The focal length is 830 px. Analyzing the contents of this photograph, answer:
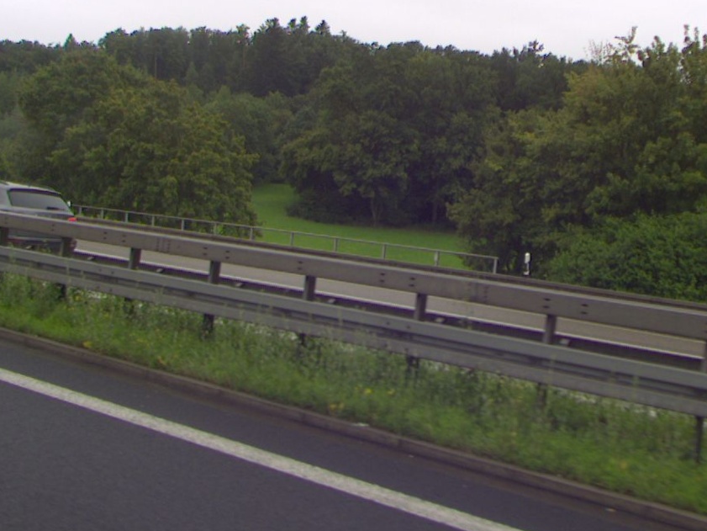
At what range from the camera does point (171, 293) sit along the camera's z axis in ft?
30.3

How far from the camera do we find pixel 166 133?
38953mm

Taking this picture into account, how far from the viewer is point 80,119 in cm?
4481

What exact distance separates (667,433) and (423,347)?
221 centimetres

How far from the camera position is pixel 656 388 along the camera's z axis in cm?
615

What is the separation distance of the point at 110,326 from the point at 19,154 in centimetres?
4612

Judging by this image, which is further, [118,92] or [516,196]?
[118,92]

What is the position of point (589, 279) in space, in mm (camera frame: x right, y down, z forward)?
(7000, 409, 24052)

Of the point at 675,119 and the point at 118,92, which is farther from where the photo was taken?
the point at 118,92

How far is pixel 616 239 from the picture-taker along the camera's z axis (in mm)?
24905

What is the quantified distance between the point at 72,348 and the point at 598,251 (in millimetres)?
18378

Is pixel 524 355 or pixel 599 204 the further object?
pixel 599 204

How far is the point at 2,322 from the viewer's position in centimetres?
1002

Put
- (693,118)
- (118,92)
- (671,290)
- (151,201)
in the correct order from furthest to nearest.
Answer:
(118,92) > (151,201) > (693,118) > (671,290)

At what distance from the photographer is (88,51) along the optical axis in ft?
151

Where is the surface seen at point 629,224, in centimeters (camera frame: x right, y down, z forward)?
(828, -118, 2432)

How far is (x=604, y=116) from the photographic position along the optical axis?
2686 centimetres

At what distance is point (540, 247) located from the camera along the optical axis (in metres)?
31.4

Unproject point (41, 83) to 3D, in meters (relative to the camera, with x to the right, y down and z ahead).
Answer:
(-17.20, -9.70, 47.39)

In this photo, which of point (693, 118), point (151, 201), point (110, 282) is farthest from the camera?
point (151, 201)

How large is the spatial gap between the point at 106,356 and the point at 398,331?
3289 mm

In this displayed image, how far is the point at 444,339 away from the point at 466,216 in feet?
79.0

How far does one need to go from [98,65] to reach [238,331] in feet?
130
